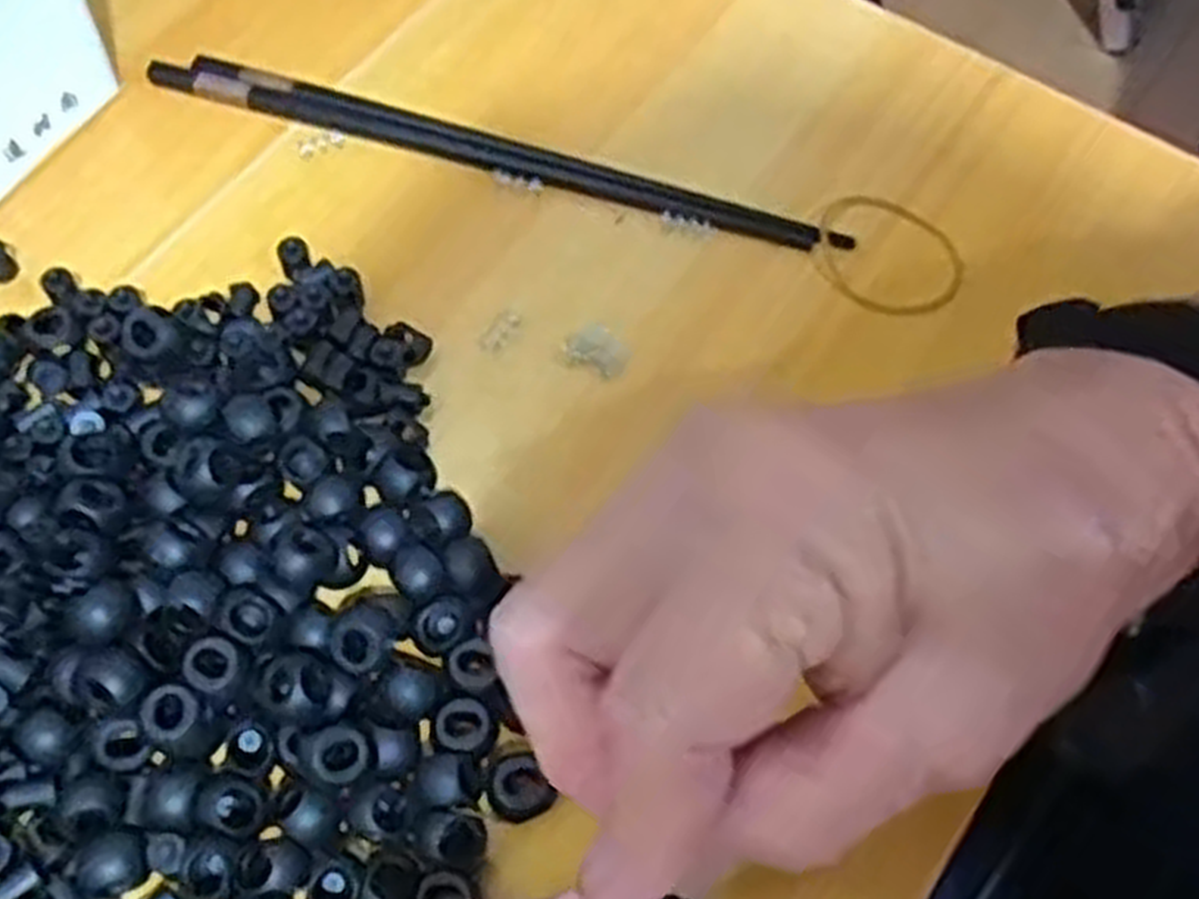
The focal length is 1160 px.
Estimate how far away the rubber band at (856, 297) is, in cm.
37.8
